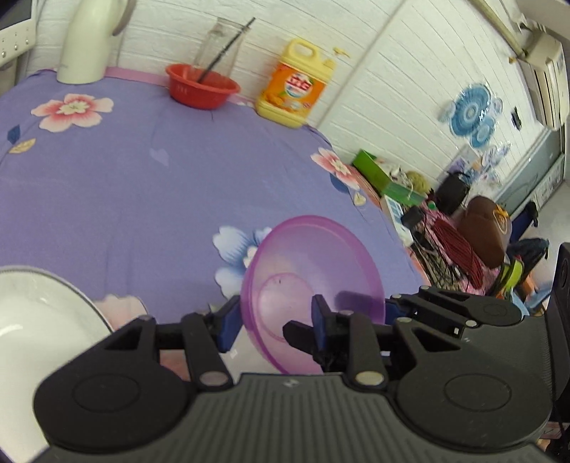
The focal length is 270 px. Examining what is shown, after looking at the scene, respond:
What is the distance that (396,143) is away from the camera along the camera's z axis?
1.00 metres

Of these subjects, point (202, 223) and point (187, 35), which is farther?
point (187, 35)

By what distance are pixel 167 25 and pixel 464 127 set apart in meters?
1.30

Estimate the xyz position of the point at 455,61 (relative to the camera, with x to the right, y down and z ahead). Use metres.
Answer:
(0.643, -0.696, 0.737)

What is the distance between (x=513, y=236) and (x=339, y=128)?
262.0 centimetres

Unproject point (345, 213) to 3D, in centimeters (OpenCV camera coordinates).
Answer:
(9.4, -4.2, 48.3)

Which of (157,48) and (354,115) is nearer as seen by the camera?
(157,48)

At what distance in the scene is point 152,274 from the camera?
0.22 meters

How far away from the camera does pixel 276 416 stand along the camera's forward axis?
0.154 ft

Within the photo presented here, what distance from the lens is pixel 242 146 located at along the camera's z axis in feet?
1.55

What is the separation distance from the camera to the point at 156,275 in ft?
0.72

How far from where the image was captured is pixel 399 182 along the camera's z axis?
92.9 centimetres

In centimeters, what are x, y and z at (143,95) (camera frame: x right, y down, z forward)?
(-31.8, -29.6, 43.6)

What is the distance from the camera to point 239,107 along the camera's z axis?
24.54 inches

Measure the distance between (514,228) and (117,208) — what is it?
323.1 centimetres

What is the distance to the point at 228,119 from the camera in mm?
535

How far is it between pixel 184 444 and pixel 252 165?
0.44m

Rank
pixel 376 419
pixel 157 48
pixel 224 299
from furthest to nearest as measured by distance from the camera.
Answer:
1. pixel 157 48
2. pixel 224 299
3. pixel 376 419

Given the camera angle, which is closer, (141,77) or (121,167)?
(121,167)

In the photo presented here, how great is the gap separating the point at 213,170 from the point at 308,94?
1.299 ft

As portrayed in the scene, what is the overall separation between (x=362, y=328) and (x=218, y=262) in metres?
0.21

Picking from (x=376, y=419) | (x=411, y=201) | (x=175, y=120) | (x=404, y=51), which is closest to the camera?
(x=376, y=419)

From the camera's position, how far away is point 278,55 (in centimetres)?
61.1
